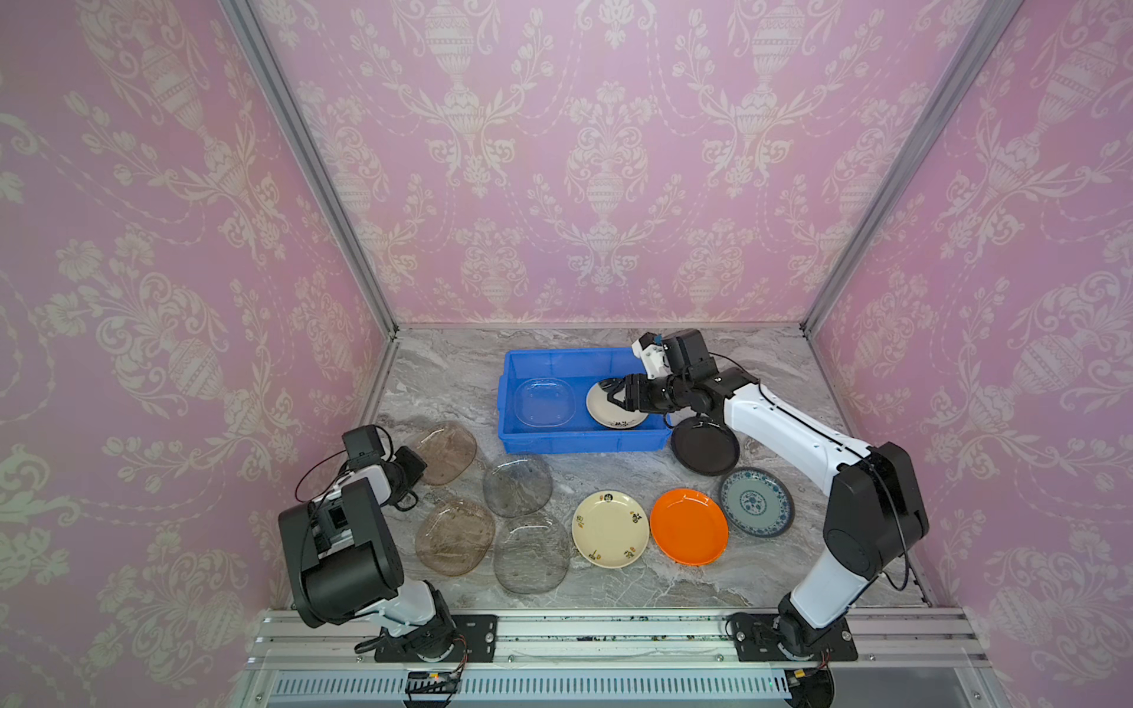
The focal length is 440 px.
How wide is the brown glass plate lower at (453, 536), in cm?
16.1
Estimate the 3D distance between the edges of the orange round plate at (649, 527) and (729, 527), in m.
0.155
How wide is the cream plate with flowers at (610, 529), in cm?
15.6
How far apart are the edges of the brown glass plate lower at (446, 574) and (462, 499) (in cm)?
14.0
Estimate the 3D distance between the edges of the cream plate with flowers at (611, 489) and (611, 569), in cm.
15.0
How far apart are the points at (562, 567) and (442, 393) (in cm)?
51.1
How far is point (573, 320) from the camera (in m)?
1.264
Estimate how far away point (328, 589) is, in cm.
44.1
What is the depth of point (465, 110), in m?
0.842
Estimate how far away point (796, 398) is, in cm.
108.2
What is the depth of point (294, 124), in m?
0.834
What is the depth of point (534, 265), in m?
1.117
